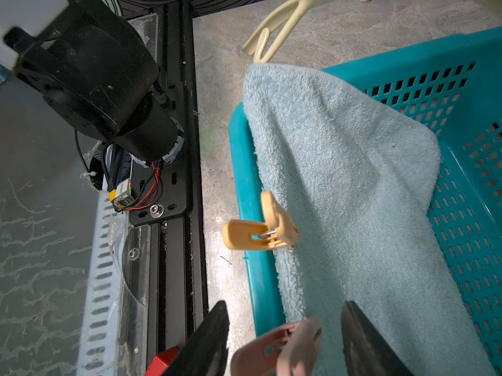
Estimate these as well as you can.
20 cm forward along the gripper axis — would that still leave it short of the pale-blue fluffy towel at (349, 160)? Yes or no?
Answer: no
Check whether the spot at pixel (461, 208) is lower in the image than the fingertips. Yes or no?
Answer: no
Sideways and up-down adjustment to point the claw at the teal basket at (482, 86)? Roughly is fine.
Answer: right by 18 cm, up by 8 cm
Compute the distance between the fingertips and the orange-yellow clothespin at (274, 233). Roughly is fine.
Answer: 4 cm
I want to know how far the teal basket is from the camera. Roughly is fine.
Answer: 20 cm
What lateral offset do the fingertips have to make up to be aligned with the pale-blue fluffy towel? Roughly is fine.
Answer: right by 5 cm
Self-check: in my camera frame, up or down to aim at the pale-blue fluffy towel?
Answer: up
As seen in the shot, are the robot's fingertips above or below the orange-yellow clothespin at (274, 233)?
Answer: below
